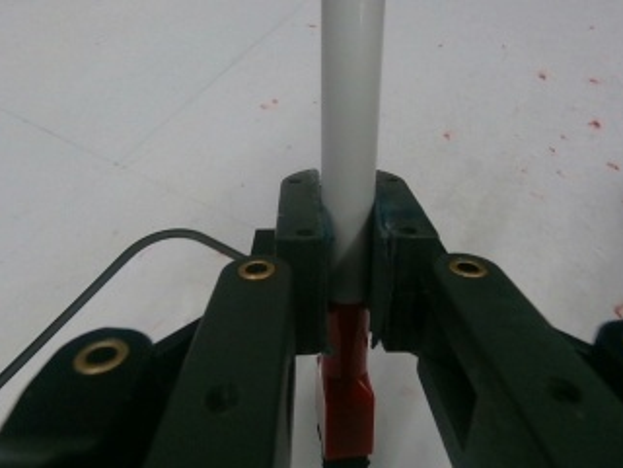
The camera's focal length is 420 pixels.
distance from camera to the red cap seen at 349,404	8.9 centimetres
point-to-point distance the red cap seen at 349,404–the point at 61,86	20.0 centimetres
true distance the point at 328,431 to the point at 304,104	15.0 centimetres
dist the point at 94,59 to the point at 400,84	15.6 centimetres
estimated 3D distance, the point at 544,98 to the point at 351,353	18.5 centimetres
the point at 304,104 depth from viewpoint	19.9 centimetres
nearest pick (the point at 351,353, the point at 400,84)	the point at 351,353
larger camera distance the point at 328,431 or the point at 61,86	the point at 61,86
